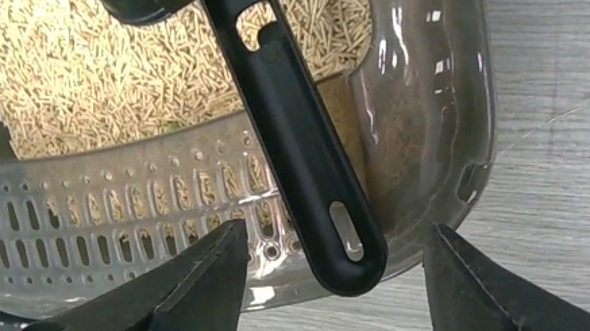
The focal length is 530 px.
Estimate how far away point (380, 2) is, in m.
0.142
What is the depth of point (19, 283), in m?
0.214
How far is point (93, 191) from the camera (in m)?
0.199
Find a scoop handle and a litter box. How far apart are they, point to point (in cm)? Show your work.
Scoop handle: at (312, 168), depth ~ 14.7 cm
Litter box: at (27, 238), depth ~ 21.0 cm
Gap in the image plane ~ 12.1 cm
Depth gap = 21.0 - 14.7 = 6.3 cm
Total distance = sqrt(gap in the image plane**2 + depth gap**2) = sqrt(12.1**2 + 6.3**2) = 13.6 cm
